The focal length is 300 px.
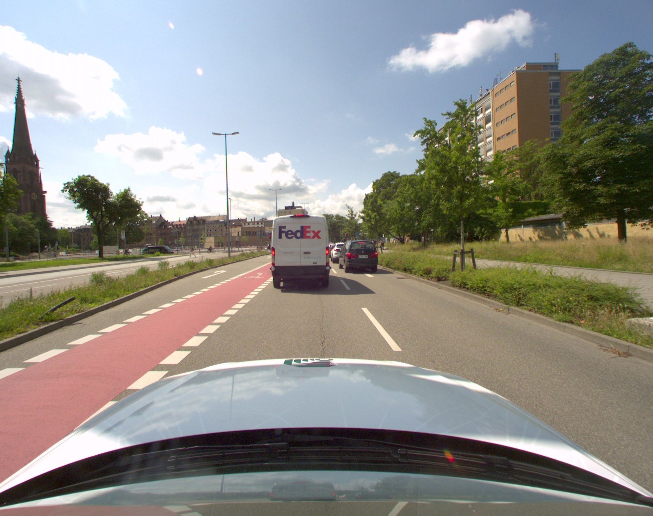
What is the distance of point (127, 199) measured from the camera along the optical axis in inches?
1522

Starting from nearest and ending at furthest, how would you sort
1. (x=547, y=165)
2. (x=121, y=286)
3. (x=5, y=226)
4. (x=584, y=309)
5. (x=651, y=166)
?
(x=584, y=309) → (x=121, y=286) → (x=651, y=166) → (x=547, y=165) → (x=5, y=226)

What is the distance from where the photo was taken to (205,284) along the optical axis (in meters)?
11.5

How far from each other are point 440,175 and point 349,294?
5.35 m

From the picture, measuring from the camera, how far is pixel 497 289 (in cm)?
758

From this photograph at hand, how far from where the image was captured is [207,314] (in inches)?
259

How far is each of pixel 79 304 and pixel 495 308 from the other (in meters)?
9.87

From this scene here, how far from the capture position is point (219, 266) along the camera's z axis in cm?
2155

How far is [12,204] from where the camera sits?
1507 inches

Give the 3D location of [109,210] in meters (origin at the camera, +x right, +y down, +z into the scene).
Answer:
(-28.44, -6.08, 37.32)

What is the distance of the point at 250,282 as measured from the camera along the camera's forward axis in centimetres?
1242

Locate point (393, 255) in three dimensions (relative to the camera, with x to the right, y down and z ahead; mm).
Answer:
(3775, -178, 17981)

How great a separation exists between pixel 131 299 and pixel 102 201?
129 feet

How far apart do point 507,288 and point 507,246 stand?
15962mm

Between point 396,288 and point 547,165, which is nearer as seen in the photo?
point 396,288

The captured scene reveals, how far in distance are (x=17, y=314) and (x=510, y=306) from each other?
9927mm

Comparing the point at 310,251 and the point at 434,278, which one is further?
the point at 434,278

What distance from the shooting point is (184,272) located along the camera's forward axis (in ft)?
48.6

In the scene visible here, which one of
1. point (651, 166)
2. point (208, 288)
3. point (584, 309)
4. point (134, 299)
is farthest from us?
point (651, 166)

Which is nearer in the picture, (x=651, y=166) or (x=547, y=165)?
(x=651, y=166)

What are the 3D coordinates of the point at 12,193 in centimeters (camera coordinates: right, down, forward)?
(-4270, -857, 3769)

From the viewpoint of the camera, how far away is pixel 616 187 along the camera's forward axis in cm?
1607

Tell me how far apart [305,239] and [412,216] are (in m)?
28.1
